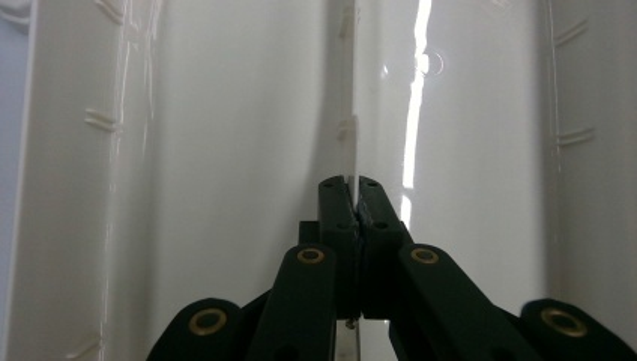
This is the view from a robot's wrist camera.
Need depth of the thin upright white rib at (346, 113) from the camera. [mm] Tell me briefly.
About 170 millimeters.
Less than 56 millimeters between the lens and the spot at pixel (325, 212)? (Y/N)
N
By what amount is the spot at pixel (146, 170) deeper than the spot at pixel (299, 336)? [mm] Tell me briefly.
Looks like 113 millimeters.
